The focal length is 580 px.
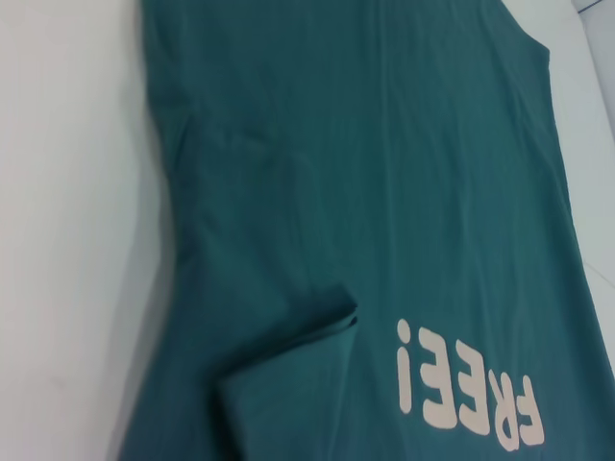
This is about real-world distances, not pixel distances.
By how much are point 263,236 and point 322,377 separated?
0.223ft

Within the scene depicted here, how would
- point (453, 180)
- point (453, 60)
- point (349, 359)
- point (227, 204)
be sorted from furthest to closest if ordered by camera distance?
point (453, 60), point (453, 180), point (349, 359), point (227, 204)

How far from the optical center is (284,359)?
0.246 meters

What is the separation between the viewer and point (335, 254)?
11.73 inches

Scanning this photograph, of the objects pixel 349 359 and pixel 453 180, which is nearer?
pixel 349 359

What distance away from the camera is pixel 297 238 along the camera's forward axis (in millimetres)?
278

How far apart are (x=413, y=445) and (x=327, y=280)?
0.096 metres

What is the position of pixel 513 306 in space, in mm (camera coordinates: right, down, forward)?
(160, 55, 445)

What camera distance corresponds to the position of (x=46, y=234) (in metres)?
0.191

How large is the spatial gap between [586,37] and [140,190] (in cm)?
103.0

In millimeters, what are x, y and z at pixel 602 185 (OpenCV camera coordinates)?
(398, -65, 783)

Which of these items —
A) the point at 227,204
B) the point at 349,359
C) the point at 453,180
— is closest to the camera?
the point at 227,204

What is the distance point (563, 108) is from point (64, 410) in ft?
2.421

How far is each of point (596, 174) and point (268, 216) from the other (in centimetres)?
65.6

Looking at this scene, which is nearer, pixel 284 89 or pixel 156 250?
pixel 156 250

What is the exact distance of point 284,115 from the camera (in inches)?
12.02

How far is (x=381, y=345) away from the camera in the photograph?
0.994 ft

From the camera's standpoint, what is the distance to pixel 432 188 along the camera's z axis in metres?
0.406

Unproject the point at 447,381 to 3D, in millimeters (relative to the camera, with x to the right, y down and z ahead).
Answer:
(85, 86, 343)

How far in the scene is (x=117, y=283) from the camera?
0.205 m

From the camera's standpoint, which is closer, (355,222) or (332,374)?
(332,374)

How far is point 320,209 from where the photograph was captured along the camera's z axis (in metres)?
0.300

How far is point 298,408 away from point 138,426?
0.073 metres
